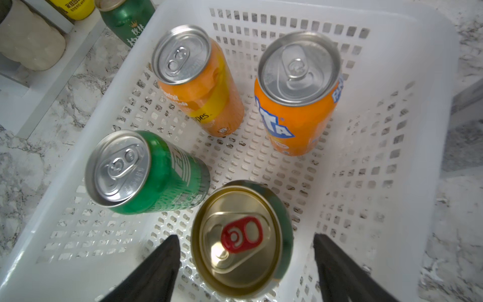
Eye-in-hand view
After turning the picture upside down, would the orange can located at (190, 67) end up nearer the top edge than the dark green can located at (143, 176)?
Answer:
No
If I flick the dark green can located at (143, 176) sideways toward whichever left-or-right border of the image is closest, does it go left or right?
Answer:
Left
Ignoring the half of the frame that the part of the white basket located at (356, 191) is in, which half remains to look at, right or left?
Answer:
Left
